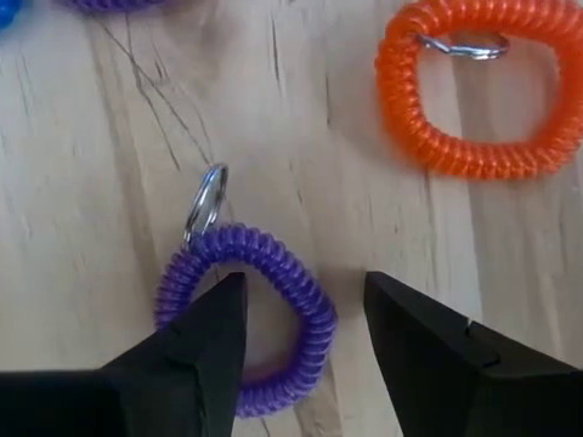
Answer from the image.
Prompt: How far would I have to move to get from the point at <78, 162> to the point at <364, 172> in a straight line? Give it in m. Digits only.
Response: 0.075

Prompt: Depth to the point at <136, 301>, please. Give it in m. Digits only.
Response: 0.105

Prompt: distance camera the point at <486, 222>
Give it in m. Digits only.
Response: 0.103

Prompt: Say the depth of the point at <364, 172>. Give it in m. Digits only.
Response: 0.101

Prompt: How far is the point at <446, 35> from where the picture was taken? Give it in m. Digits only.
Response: 0.097

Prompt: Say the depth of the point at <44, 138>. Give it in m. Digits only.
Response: 0.100

